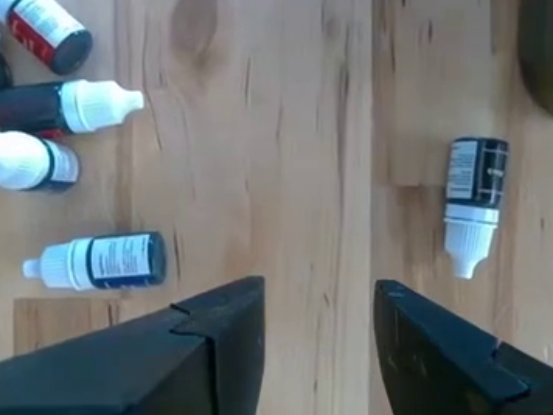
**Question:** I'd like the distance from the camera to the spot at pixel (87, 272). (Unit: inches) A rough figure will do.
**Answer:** ~7 inches

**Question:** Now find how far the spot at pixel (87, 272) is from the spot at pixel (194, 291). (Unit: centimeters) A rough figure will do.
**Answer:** ~4 centimeters

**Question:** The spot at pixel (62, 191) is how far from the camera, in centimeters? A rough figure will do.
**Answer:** ~19 centimeters

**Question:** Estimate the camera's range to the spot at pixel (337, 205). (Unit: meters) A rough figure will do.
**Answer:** ~0.19 meters

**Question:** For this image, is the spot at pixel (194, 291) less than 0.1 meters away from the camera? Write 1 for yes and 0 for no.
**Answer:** 0

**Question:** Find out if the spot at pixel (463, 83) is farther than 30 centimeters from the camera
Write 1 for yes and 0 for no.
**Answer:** 0

